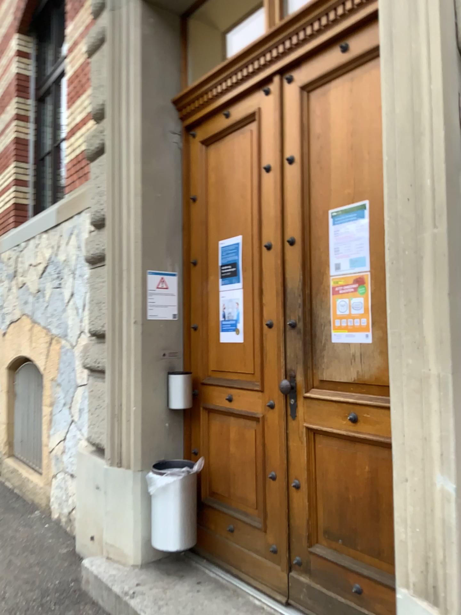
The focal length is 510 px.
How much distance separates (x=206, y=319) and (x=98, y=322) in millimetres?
876

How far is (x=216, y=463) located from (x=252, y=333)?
82 centimetres

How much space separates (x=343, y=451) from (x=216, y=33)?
2767 millimetres

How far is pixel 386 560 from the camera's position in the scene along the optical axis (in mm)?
1950

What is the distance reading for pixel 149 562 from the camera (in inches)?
115

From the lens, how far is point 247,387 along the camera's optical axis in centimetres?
273

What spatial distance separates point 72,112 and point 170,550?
3762mm

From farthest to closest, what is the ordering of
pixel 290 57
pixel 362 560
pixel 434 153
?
pixel 290 57, pixel 362 560, pixel 434 153

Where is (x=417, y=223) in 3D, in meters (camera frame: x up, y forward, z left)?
(0.23, 1.50, -0.56)

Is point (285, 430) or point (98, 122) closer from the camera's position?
point (285, 430)

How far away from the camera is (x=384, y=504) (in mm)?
2002

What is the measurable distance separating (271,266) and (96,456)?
6.03ft

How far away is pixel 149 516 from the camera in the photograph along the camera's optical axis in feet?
9.16

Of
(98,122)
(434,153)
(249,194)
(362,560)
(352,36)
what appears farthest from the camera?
(98,122)

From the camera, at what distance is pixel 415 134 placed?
1501mm

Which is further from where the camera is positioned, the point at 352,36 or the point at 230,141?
the point at 230,141

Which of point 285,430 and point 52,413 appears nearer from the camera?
point 285,430

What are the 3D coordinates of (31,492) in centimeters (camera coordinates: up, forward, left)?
(-177, 468, 183)

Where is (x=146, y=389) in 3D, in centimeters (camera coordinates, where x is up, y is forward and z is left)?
(-53, 302, 49)

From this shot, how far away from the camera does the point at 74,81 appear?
4633 mm

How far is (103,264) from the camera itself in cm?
343

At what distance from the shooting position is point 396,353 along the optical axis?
1.60m

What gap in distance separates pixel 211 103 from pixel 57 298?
227 centimetres
